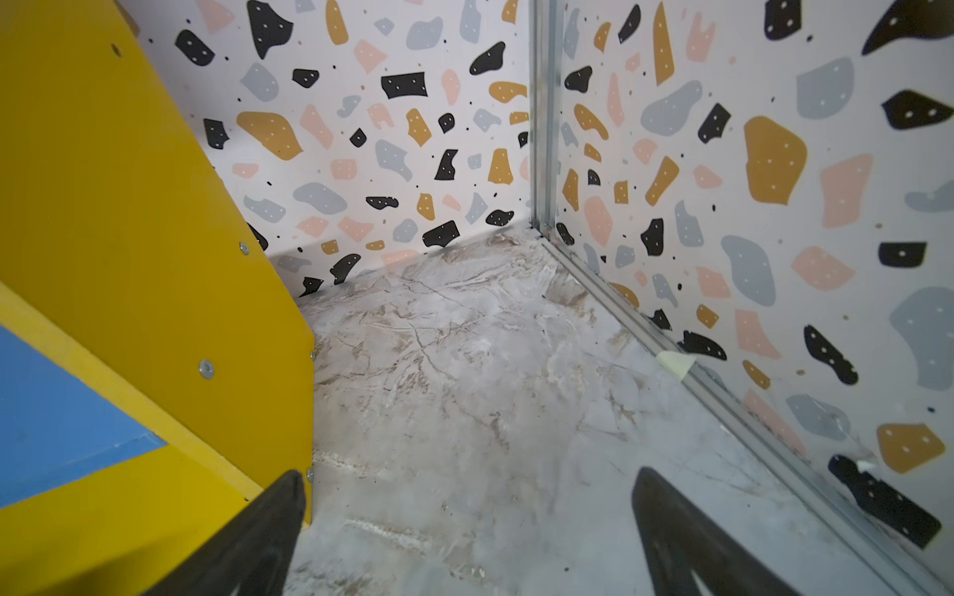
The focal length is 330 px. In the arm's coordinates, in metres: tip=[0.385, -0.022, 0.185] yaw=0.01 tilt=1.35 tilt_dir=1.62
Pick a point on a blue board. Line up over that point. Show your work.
Blue board: at (74, 443)
Going straight down, the gripper lands: below the image
Gap right in the image ~ -0.185 m
Gap up in the image ~ 0.039 m
Image right, in the arm's axes = (cos(yaw), sin(yaw)) = (cos(0.01), sin(0.01)) = (1.000, 0.010)
Image up, in the arm's axes = (-sin(yaw), cos(yaw)) = (-0.010, 1.000)
Move = gap right * image right + gap up * image up = -0.185 * (1.000, 0.010) + 0.039 * (-0.010, 1.000) = (-0.185, 0.037) m
Goal = tip + move = (0.385, -0.022) + (-0.185, 0.037) = (0.200, 0.015) m
Length of the move = sqrt((-0.185)**2 + 0.037**2) = 0.189 m
Lined up already (within 0.02 m)? 0.189 >= 0.02, so no
